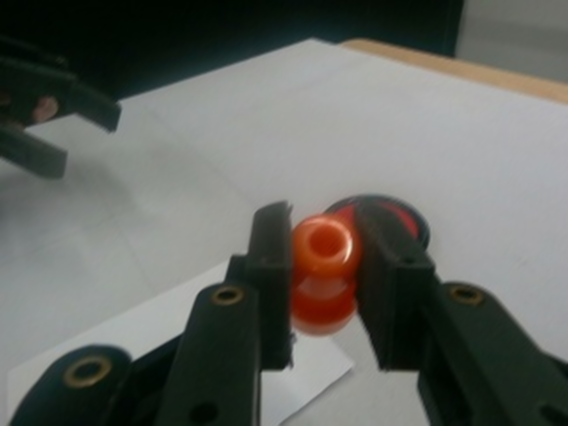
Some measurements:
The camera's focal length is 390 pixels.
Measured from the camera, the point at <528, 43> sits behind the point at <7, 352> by 1261 millimeters.
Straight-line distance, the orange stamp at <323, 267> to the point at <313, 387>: 107 millimeters.
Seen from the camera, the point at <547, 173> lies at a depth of 277 millimeters.
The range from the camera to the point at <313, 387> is 174 millimeters.
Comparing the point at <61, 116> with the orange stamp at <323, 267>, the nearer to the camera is the orange stamp at <323, 267>.
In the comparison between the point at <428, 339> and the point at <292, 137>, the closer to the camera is the point at <428, 339>.
